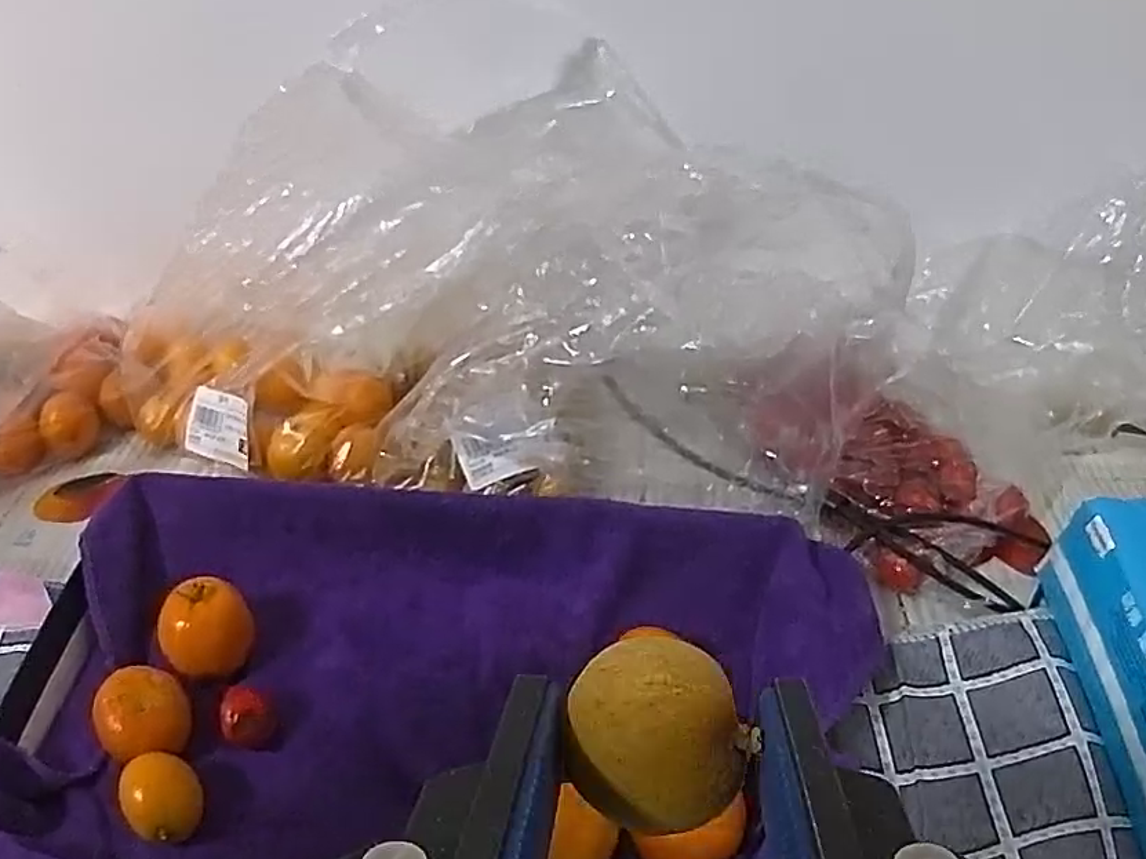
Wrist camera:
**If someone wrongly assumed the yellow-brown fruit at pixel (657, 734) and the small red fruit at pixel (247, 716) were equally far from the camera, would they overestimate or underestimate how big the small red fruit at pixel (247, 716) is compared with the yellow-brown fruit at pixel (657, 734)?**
underestimate

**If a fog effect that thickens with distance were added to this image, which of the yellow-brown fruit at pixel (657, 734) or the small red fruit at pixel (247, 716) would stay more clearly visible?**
the yellow-brown fruit

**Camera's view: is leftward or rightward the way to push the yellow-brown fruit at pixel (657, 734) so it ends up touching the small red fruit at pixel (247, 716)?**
leftward

